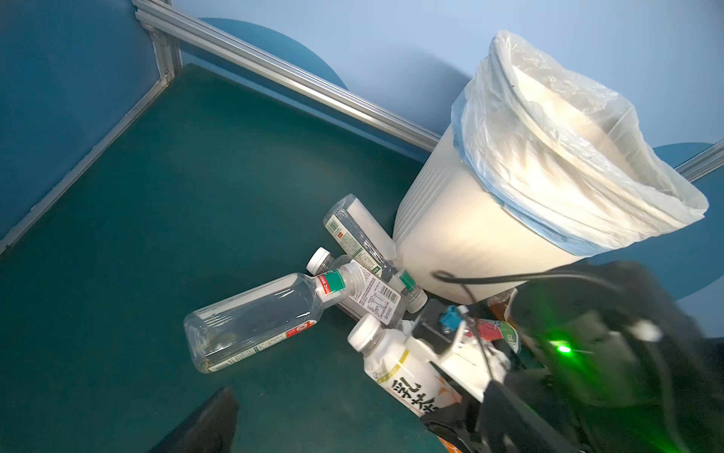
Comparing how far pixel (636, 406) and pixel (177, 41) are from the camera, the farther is pixel (177, 41).
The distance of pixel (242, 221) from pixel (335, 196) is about 7 inches.
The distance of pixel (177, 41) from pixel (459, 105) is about 21 inches.
